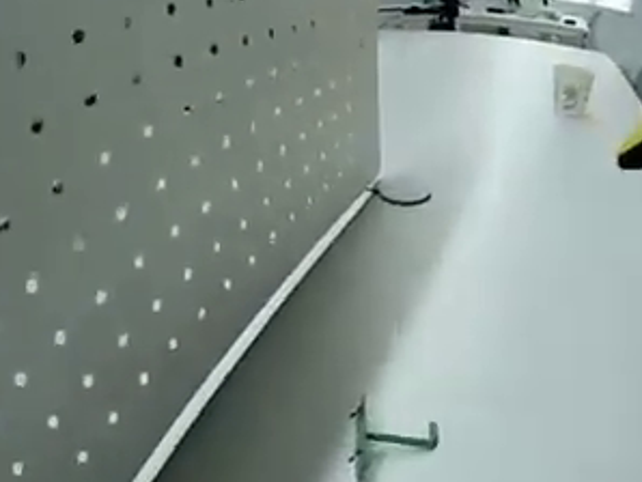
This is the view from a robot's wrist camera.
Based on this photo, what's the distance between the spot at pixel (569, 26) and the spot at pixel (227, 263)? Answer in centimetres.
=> 343.4
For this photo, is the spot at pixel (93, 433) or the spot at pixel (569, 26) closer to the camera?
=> spot at pixel (93, 433)
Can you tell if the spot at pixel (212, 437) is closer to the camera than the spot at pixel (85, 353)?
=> No
